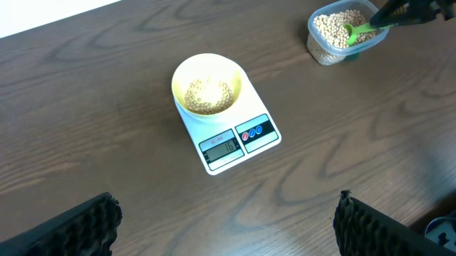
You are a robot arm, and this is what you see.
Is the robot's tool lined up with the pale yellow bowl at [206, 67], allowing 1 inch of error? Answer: No.
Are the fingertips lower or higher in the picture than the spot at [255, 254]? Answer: Higher.
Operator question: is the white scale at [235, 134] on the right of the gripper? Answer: Yes.
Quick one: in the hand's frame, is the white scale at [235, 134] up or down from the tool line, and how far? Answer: Down 124 mm.
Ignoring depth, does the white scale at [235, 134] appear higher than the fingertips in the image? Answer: Yes.
